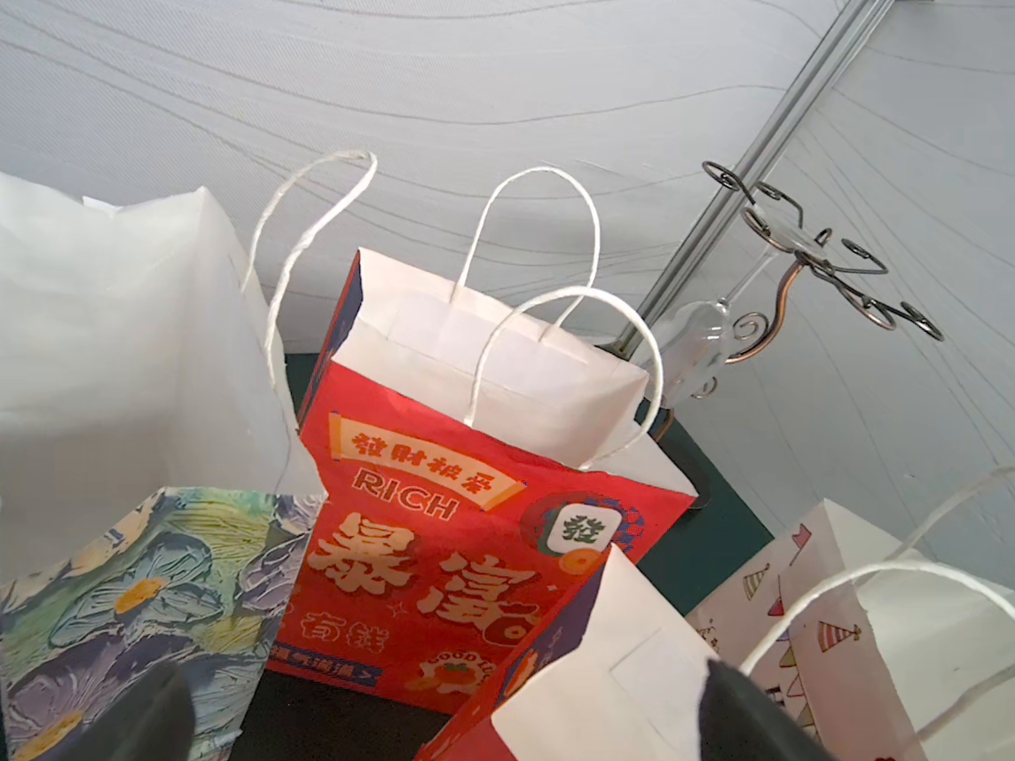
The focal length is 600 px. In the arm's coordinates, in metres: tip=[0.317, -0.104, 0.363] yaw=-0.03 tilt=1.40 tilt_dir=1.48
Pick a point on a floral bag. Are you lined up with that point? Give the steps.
Floral bag: at (116, 437)
Where the gripper would land if it went straight down: below the picture
Offset right in the picture: about -0.139 m
Offset up in the picture: about 0.246 m
Picture right, in the arm's axes = (cos(yaw), sin(yaw)) = (cos(-0.03), sin(-0.03)) = (1.000, -0.030)
Picture up, in the arm's axes = (-sin(yaw), cos(yaw)) = (0.030, 1.000)
Move = offset right * picture right + offset up * picture up = -0.139 * (1.000, -0.030) + 0.246 * (0.030, 1.000) = (-0.132, 0.250) m
Goal = tip + move = (0.317, -0.104) + (-0.132, 0.250) = (0.185, 0.146) m
Distance to move = sqrt((-0.132)^2 + 0.250^2) = 0.283 m
Lined up (within 0.02 m)? 0.283 >= 0.02, so no
